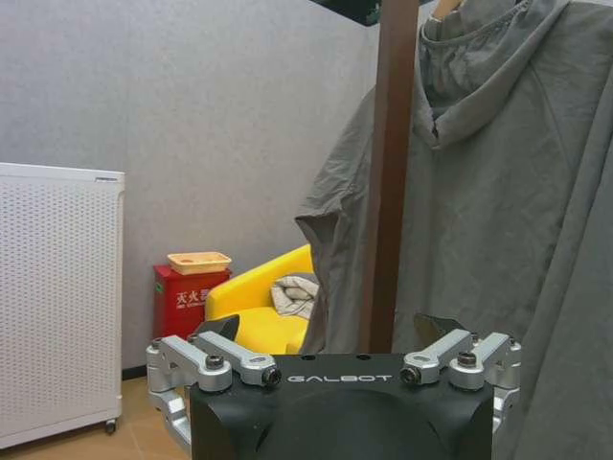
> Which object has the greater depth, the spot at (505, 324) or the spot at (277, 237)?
The spot at (277, 237)
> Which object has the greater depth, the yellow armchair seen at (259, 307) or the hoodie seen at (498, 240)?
The yellow armchair
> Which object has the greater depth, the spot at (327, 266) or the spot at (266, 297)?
The spot at (266, 297)
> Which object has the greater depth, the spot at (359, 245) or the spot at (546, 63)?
The spot at (359, 245)
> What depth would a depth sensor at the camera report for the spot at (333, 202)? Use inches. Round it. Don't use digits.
Twenty inches
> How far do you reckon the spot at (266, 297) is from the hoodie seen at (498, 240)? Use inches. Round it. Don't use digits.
Sixty-seven inches
